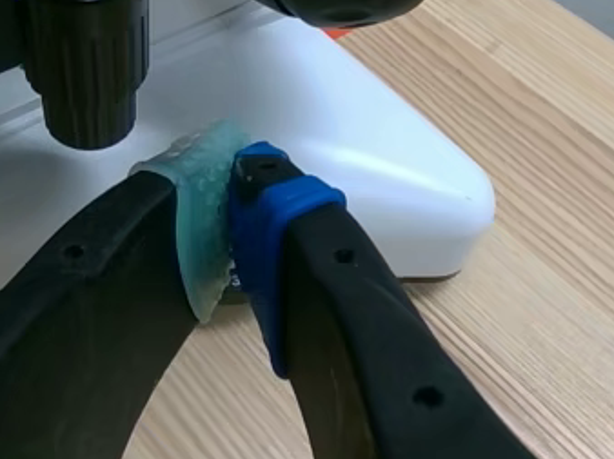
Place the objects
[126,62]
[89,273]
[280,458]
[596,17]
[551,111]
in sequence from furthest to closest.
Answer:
[596,17] → [551,111] → [280,458] → [126,62] → [89,273]

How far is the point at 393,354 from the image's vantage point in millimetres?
75

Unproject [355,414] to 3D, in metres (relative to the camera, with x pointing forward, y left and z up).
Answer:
(0.072, -0.005, -0.018)

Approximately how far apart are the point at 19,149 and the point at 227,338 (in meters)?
0.086

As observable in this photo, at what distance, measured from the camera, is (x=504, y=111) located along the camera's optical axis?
12.67 inches

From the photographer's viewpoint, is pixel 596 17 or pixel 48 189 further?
pixel 596 17

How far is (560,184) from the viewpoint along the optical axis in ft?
0.992

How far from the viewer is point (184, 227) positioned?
11.2 cm

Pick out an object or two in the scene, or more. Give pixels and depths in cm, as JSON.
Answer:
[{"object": "smaller black knob", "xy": [89, 35], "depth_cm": 14.2}]

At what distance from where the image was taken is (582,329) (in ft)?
0.865

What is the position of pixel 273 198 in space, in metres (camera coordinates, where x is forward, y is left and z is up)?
(0.105, 0.005, 0.005)

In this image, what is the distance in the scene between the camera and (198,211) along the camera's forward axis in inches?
4.54

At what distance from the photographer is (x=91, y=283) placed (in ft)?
0.283

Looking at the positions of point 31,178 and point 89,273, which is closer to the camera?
point 89,273

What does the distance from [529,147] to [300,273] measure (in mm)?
241

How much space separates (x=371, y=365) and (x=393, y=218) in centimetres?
16.4

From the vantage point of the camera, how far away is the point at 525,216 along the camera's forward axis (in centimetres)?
29.0

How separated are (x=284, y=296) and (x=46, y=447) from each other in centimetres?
3.9
